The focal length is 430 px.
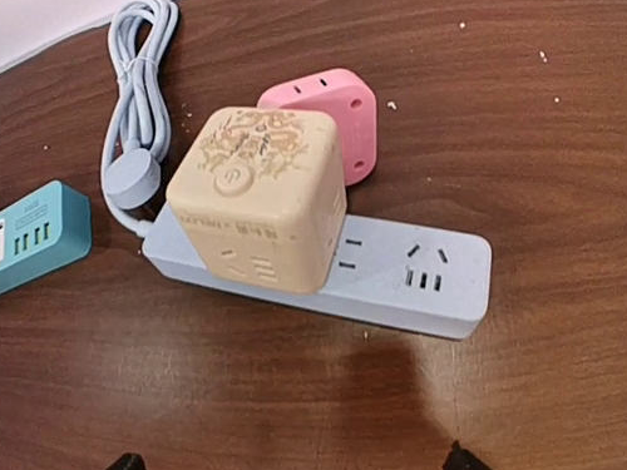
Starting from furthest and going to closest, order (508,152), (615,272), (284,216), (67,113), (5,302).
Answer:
(67,113) → (5,302) → (508,152) → (615,272) → (284,216)

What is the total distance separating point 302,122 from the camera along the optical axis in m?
0.162

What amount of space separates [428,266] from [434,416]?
0.077m

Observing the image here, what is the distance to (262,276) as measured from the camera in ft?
0.574

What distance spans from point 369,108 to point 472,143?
74mm

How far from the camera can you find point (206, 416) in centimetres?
21.5

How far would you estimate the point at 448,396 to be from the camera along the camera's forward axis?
194 millimetres

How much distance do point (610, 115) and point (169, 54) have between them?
32.2 cm

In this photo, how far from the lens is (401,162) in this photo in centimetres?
23.7

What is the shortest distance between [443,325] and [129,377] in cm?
18.2

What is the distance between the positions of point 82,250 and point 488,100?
0.280 meters

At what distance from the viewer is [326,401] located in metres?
0.205

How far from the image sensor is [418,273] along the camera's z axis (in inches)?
7.23

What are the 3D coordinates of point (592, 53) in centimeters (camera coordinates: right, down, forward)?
(19.5, -12.7, 23.4)

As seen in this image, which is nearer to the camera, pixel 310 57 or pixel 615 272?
pixel 615 272

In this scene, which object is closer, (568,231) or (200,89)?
(568,231)

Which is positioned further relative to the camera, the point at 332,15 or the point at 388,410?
the point at 332,15

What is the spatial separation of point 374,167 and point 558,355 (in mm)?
144

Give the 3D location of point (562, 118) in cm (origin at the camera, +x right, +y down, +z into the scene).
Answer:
(15.3, -7.2, 22.5)

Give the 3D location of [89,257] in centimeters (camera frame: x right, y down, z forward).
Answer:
(-15.3, 1.4, 26.3)

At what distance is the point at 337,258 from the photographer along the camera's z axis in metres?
0.192

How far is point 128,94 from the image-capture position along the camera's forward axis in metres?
0.268

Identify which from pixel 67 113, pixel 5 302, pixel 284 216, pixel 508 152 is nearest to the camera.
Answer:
pixel 284 216
